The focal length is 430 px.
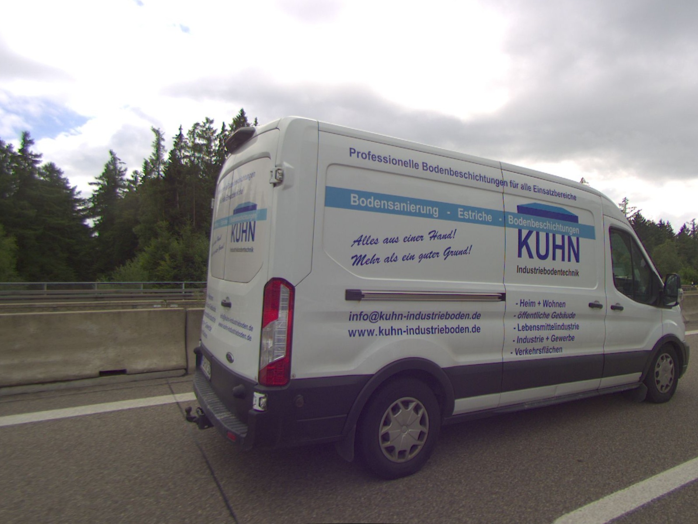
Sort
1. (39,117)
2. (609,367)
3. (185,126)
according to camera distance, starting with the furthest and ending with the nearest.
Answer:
(609,367) → (185,126) → (39,117)

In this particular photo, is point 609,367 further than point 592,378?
Yes

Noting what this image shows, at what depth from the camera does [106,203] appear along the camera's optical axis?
216 cm

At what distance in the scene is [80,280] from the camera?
210cm

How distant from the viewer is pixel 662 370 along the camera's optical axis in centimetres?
626

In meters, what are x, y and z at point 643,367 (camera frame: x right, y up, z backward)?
(4.43, -1.53, -6.34)

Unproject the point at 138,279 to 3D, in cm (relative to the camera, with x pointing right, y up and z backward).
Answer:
(-108, -9, -224)

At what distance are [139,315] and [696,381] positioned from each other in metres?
6.87

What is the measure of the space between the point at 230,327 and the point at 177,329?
29 cm

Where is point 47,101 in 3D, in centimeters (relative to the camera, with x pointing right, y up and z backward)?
(-143, 73, -208)

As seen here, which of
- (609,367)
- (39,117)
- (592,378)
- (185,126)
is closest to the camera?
(39,117)

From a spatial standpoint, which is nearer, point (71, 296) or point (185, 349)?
point (71, 296)

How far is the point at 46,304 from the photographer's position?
2.04 metres

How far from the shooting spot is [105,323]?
7.06 ft

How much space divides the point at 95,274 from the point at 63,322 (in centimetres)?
25

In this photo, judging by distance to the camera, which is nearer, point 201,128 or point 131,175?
point 131,175

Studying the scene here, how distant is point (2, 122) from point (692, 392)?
699 centimetres

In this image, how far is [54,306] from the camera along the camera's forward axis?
2064 mm

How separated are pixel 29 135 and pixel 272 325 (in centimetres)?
149

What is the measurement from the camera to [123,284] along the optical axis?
7.21ft

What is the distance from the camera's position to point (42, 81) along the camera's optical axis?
2.08 meters

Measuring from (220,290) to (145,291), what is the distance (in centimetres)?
38

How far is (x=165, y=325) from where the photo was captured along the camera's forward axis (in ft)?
7.49
